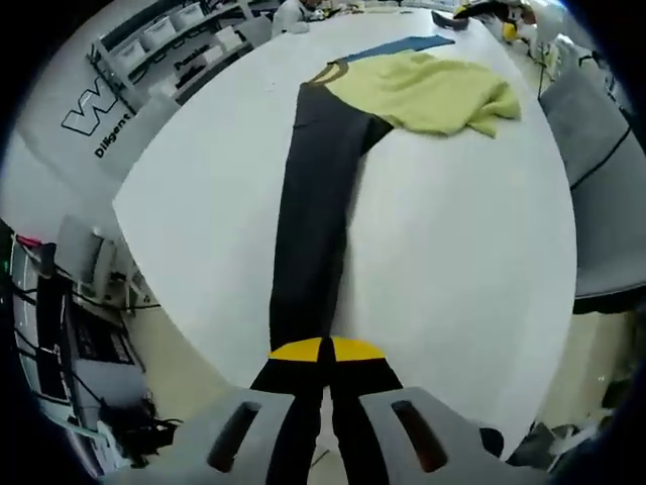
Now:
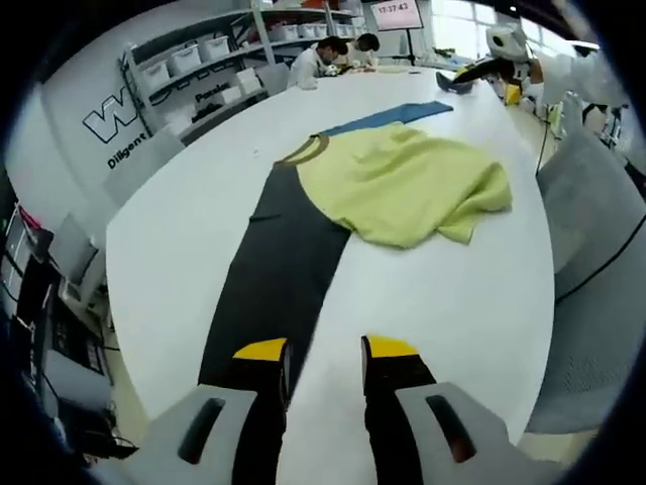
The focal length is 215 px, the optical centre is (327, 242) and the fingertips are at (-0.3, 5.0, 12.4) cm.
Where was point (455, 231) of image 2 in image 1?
[483, 125]
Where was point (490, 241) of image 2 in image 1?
[510, 140]
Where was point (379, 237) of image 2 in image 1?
[423, 128]
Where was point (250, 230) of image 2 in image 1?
[297, 135]
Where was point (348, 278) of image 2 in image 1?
[397, 164]
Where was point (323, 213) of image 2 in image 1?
[369, 113]
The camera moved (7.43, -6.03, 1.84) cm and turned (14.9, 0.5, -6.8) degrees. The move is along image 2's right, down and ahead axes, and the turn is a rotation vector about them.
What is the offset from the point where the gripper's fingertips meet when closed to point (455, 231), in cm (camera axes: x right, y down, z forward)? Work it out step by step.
In image 1: (483, 125)
Lens distortion: too large to triangulate
Estimated depth ≈ 21.5 cm
Right of the camera ≈ 14.7 cm
Down from the camera ≈ -1.3 cm
Offset = (right, down, depth) - fingertips = (14.7, -1.3, 21.5) - (-0.3, 5.0, 12.4) = (15.0, -6.3, 9.1) cm
Between the fingers? no
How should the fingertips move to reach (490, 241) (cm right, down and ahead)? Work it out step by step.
In image 1: (510, 140)
Lens distortion: too large to triangulate
Estimated depth ≈ 19.9 cm
Right of the camera ≈ 19.0 cm
Down from the camera ≈ -0.1 cm
Offset = (right, down, depth) - fingertips = (19.0, -0.1, 19.9) - (-0.3, 5.0, 12.4) = (19.3, -5.1, 7.5) cm
Between the fingers? no
